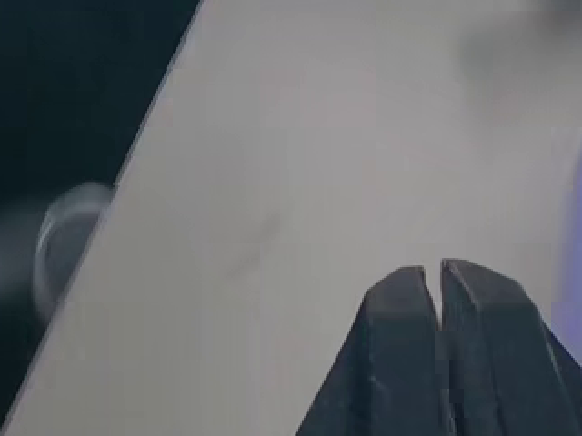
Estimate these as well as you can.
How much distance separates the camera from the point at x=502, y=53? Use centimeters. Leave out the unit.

18.7

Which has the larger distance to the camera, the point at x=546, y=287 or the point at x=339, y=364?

point at x=546, y=287

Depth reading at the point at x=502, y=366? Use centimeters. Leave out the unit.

6.7

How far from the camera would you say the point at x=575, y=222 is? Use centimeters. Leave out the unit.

14.2

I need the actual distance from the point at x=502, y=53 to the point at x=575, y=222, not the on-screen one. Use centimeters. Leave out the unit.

6.4

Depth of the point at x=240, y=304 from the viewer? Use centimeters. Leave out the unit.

15.8

